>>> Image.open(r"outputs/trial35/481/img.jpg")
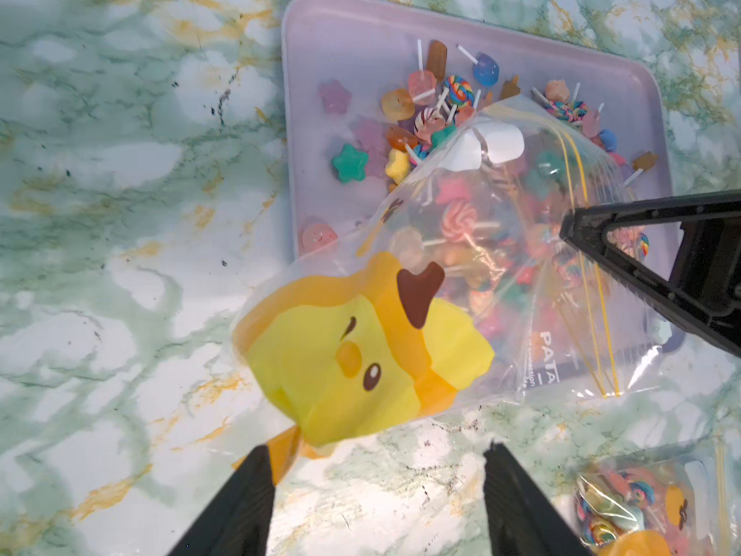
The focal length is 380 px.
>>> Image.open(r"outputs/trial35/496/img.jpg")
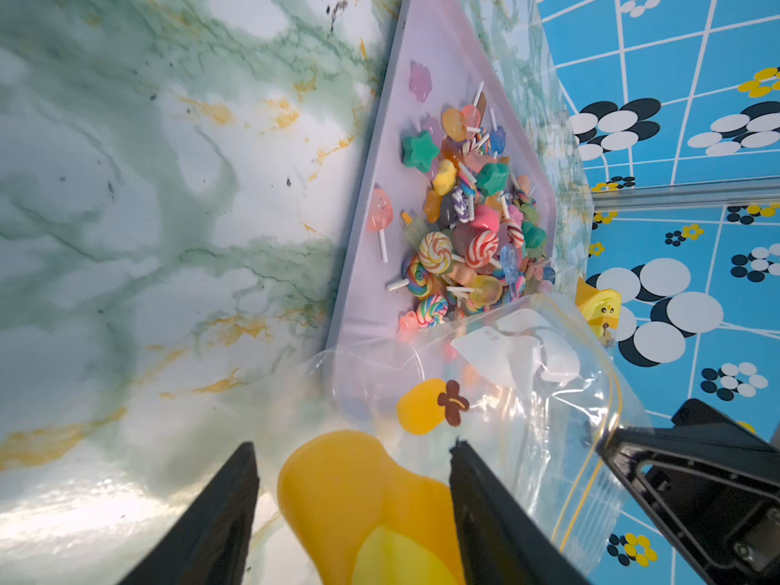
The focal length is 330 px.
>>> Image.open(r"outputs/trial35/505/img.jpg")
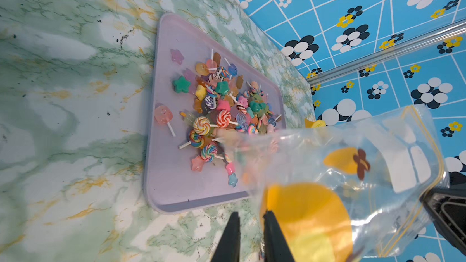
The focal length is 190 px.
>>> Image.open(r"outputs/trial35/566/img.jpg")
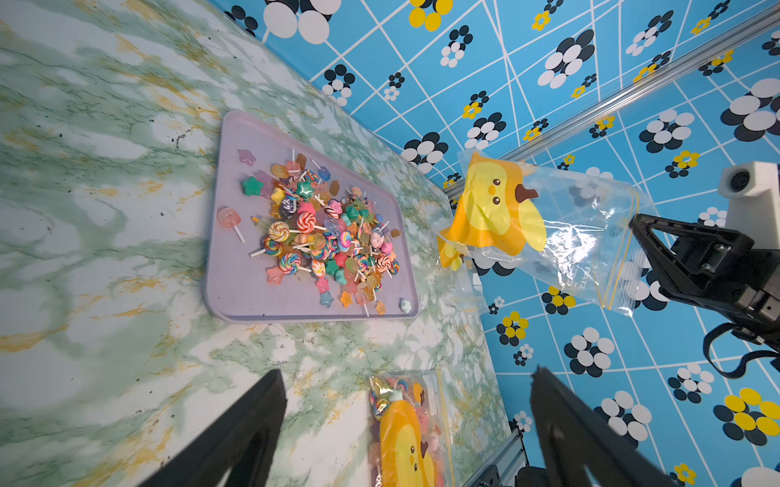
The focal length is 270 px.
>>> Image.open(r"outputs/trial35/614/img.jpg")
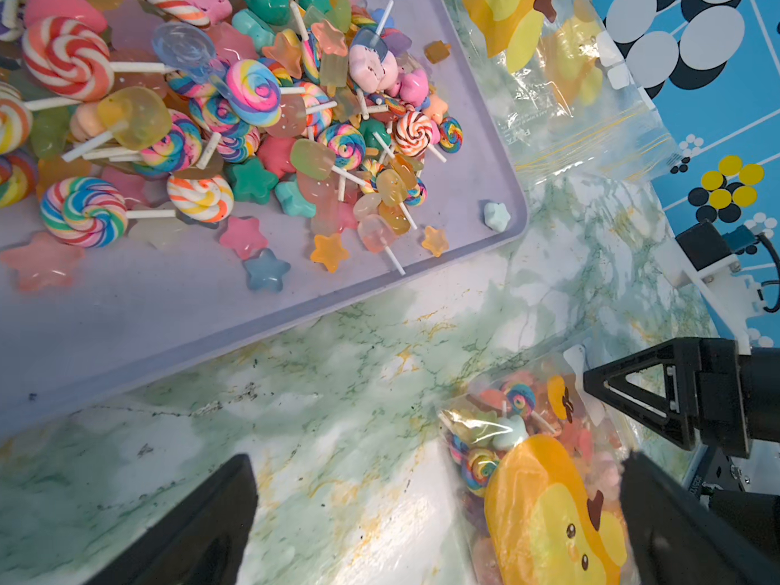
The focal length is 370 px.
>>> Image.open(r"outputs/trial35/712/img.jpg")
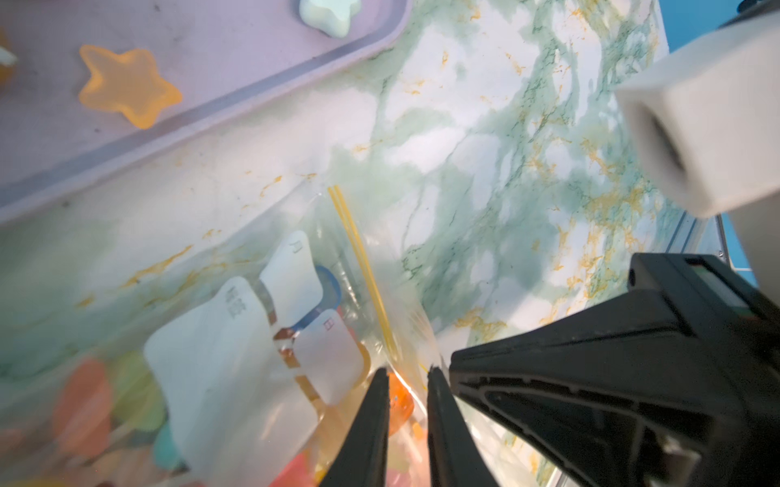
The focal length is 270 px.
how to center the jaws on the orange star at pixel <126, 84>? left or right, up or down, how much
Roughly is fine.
78 millimetres to the left / 87 millimetres up.
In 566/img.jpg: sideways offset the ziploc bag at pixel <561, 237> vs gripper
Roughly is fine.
168 millimetres to the right.
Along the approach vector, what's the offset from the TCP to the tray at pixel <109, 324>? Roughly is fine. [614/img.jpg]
~64 millimetres.
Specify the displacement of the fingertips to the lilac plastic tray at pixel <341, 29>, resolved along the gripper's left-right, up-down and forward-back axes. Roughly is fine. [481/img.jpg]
22 millimetres to the left / 100 millimetres up / 243 millimetres forward.
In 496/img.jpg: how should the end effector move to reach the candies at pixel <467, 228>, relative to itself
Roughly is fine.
85 millimetres to the right / 9 millimetres up / 162 millimetres forward.
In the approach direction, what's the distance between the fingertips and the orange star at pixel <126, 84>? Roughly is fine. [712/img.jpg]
~24 millimetres.
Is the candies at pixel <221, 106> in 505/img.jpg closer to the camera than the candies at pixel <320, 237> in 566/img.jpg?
Yes.
